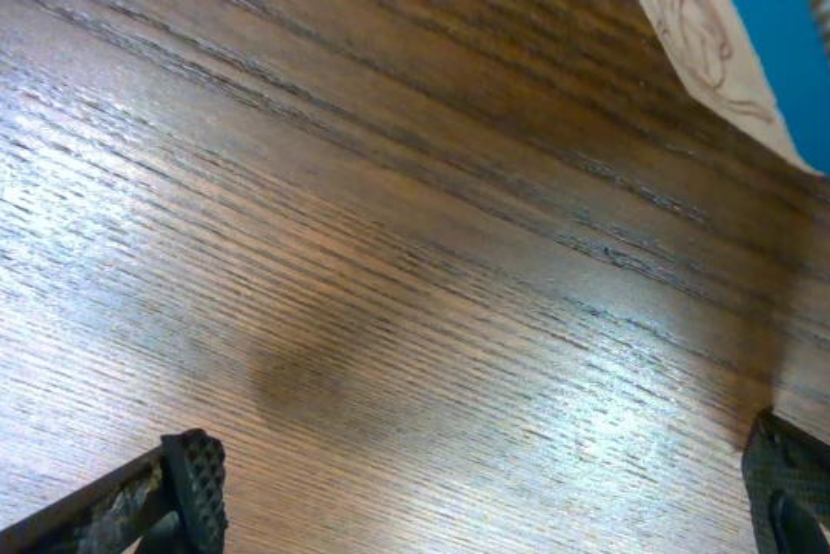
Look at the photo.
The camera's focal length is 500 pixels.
For the jaws to reach the blue-faced cube at column 806, row 63, they need to travel 1 inch right, 3 inches up and 1 inch back.
